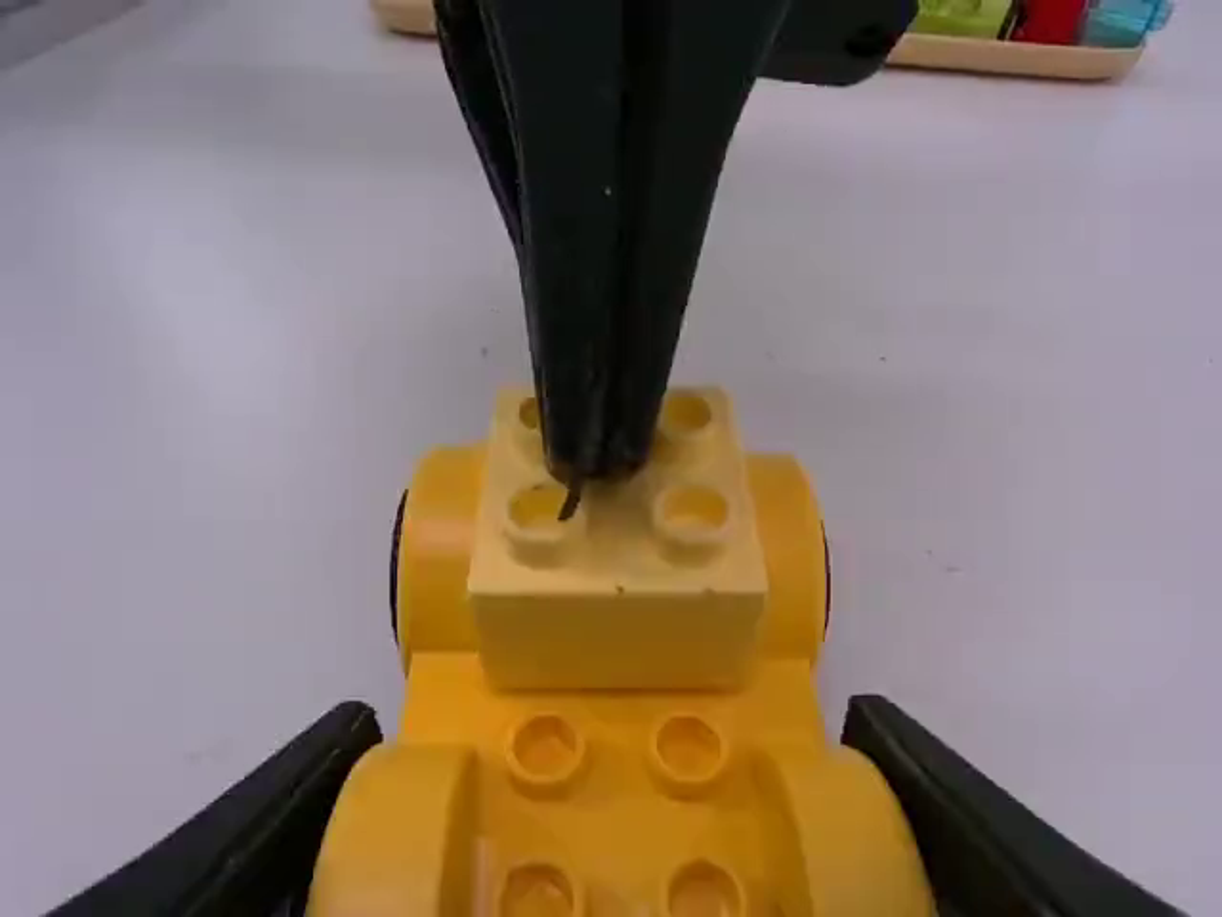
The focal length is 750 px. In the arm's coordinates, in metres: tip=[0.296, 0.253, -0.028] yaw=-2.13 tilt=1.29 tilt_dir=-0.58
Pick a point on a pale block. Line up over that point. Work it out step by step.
Pale block: pixel (615, 637)
Spot straight below the gripper: (618, 742)
Offset right in the picture ≈ 0.000 m
Offset up in the picture ≈ 0.004 m
Picture right, in the arm's axes = (cos(yaw), sin(yaw)) = (cos(-2.13), sin(-2.13)) = (-0.531, -0.848)
Picture up, in the arm's axes = (-sin(yaw), cos(yaw)) = (0.848, -0.531)
Move = offset right * picture right + offset up * picture up = 0.000 * (-0.531, -0.848) + 0.004 * (0.848, -0.531) = (0.003, -0.002) m
New position = tip + move = (0.296, 0.253) + (0.003, -0.002) = (0.299, 0.251) m
Distance to move = sqrt(0.003^2 + (-0.002)^2) = 0.004 m
Lined up before moving (within 0.02 m)? 0.004 < 0.02, so yes
